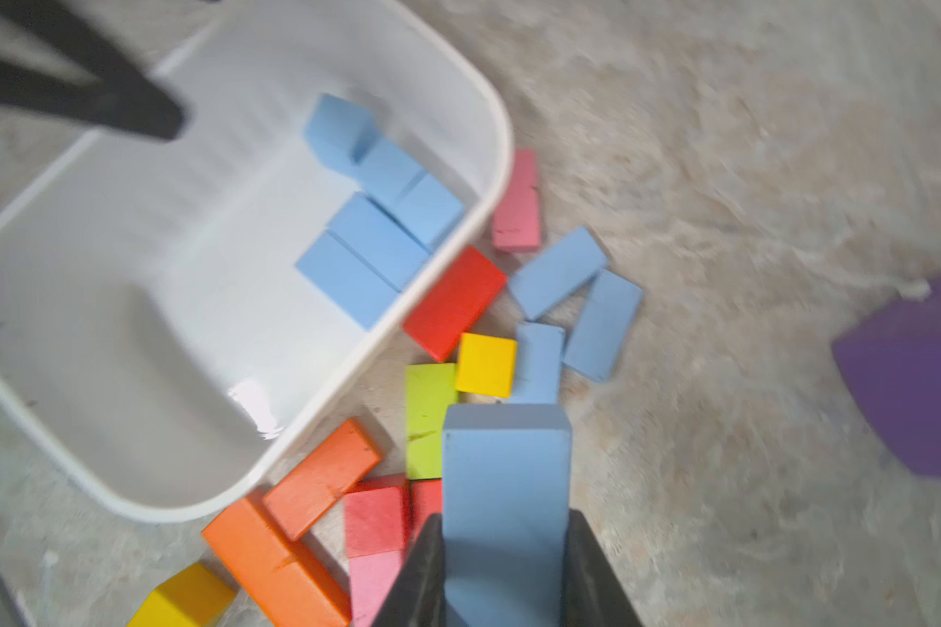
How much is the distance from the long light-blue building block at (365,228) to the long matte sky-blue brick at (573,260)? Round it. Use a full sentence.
Taking depth into account, the long light-blue building block at (365,228) and the long matte sky-blue brick at (573,260) are 13 cm apart.
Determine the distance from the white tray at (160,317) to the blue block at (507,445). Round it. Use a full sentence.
In the real scene, the white tray at (160,317) and the blue block at (507,445) are separated by 26 cm, point to point.
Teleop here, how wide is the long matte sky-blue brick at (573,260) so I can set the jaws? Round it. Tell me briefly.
The long matte sky-blue brick at (573,260) measures 3 cm across.
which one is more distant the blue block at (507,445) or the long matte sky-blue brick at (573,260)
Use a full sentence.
Depth comparison of the blue block at (507,445) and the long matte sky-blue brick at (573,260): the farther is the long matte sky-blue brick.
